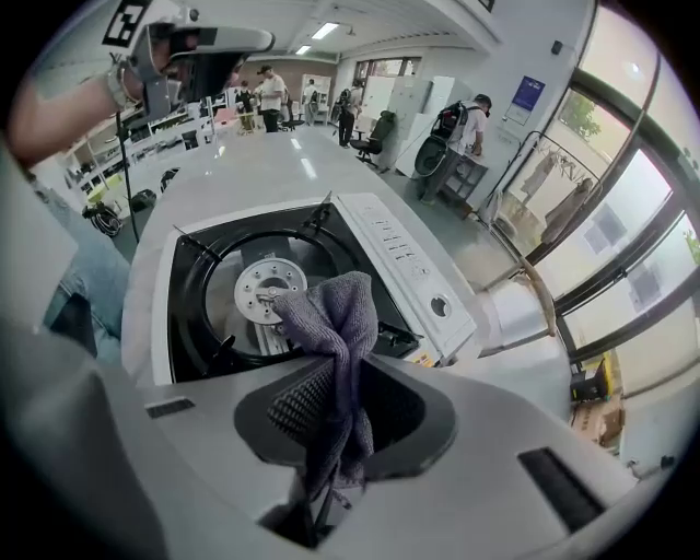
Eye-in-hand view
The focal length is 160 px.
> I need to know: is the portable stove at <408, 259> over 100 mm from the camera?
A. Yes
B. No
A
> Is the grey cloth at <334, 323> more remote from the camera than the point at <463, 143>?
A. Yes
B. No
B
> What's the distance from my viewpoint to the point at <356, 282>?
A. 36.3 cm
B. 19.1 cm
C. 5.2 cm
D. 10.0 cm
D
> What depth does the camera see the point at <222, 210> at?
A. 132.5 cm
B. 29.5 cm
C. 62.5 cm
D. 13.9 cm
B
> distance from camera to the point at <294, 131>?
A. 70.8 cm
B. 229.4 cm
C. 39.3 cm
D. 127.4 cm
A
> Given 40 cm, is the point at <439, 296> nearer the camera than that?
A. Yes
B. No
A
